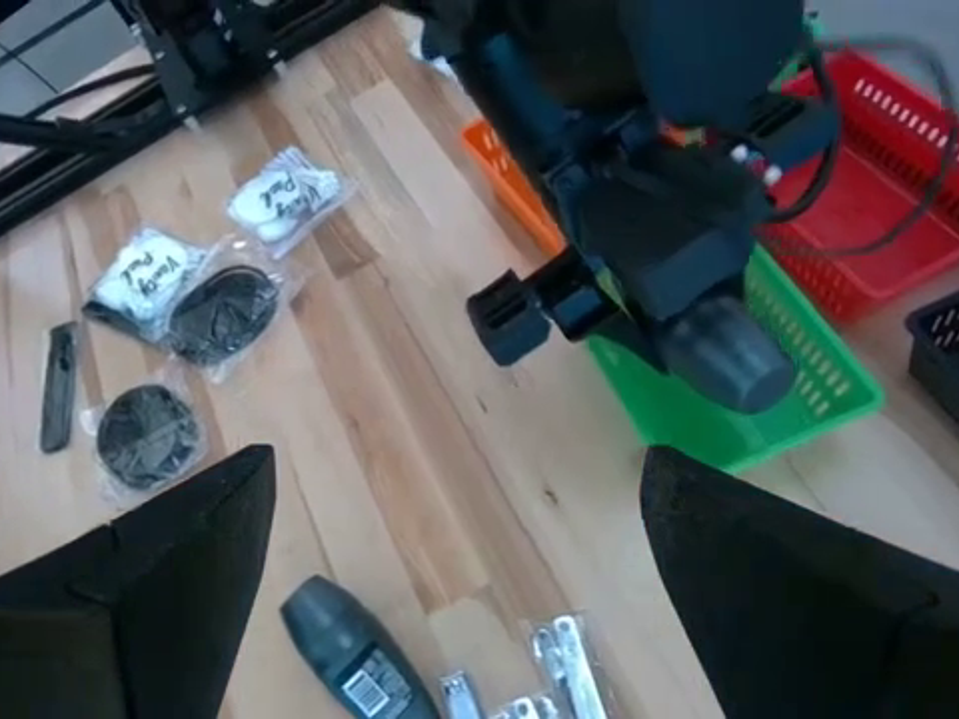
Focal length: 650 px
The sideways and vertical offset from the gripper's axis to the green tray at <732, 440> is 18.7 centimetres to the right and 12.2 centimetres down.
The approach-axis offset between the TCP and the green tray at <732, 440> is 24.5 centimetres.
